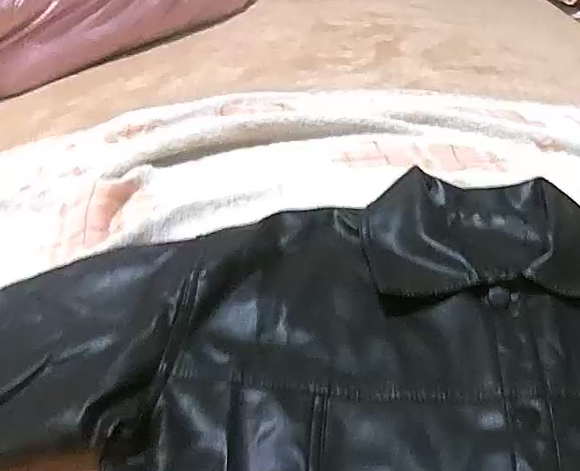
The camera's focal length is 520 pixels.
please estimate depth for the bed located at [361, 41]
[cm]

88.9

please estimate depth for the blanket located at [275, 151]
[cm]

52.9

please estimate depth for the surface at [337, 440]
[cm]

25.6

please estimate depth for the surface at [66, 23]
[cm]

83.5

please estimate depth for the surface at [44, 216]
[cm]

44.7

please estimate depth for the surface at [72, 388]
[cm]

27.5

